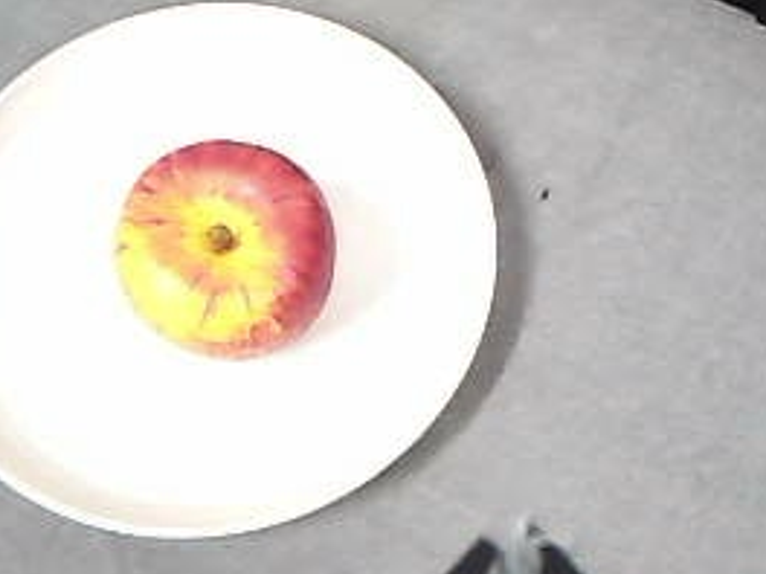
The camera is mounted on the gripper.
In this image, the depth of the apple is roughly 414 mm.
A gripper closing on the apple needs an opening of about 66 mm.
